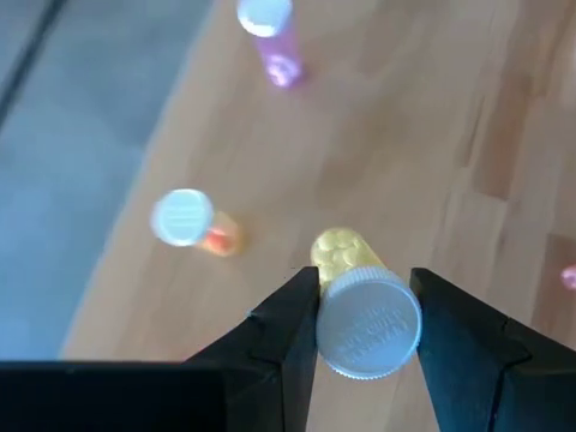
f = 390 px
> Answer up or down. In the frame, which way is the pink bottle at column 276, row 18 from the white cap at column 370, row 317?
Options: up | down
up
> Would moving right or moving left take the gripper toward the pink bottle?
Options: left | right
left
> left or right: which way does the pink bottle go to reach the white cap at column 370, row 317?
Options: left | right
right
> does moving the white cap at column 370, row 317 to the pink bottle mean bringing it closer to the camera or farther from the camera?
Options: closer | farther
farther
